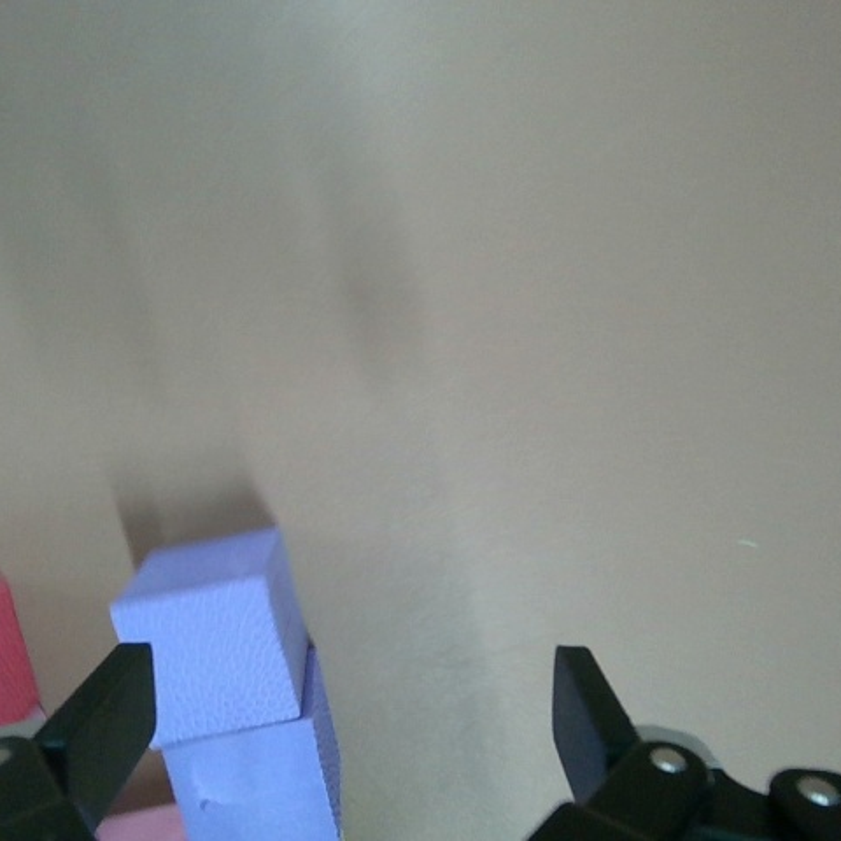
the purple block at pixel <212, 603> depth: 24 centimetres
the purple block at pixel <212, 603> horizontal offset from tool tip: 5 centimetres left
